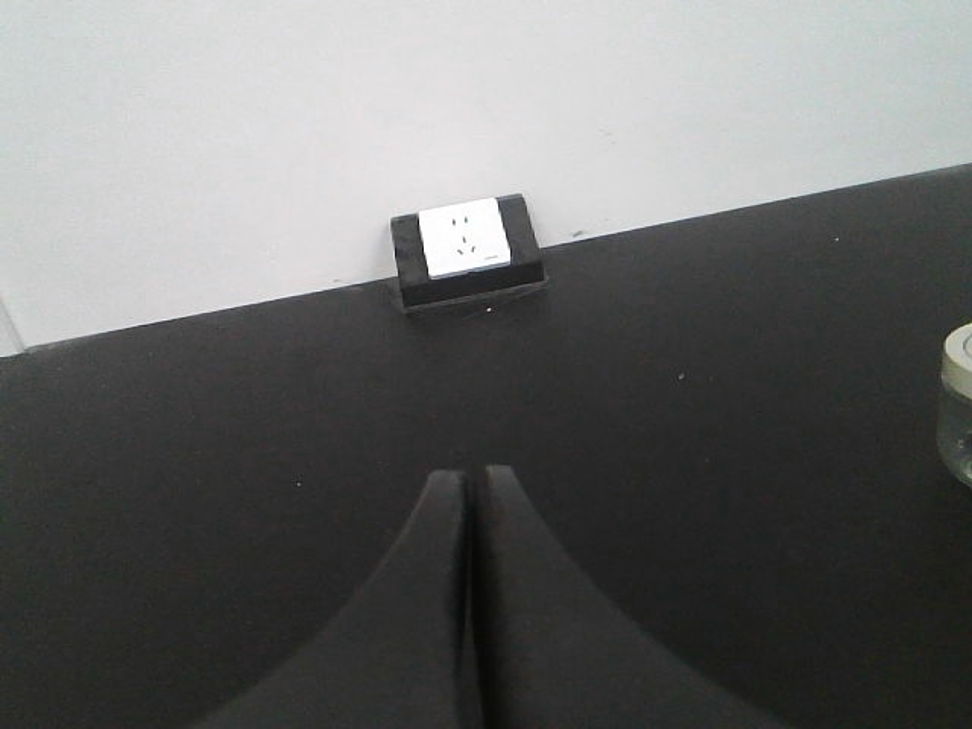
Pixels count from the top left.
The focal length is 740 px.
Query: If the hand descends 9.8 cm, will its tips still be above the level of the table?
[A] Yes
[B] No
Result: A
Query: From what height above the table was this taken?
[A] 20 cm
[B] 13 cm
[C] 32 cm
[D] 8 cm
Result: C
